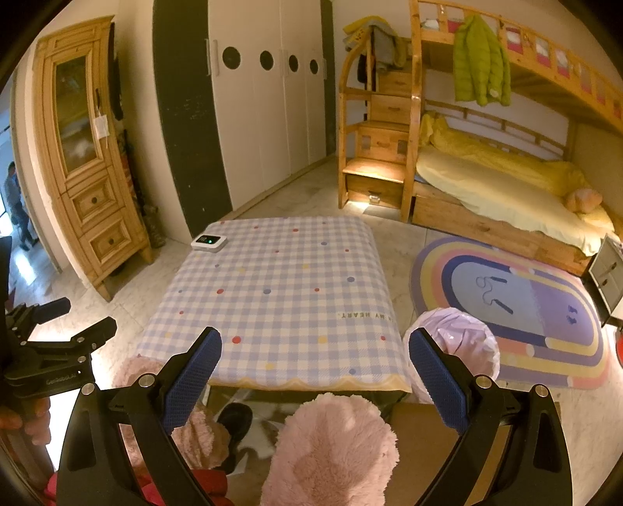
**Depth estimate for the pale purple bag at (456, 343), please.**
0.579 meters

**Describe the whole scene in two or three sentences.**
A wide-angle view shows a bedroom with a wooden bunk bed, a tall wooden cabinet and a row of pale wardrobe doors. In the middle is a low table covered with a checkered cloth, with a small white device on one corner and fluffy pink seats in front of it. Black gripper jaws reach in from the bottom of the picture.

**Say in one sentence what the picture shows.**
The picture shows a bedroom with a bunk bed, a colourful rug and a table under a checkered cloth, seen from behind black gripper jaws.

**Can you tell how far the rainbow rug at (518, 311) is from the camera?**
0.839 meters

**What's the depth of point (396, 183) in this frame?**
1.480 meters

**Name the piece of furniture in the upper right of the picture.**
A wooden bunk bed

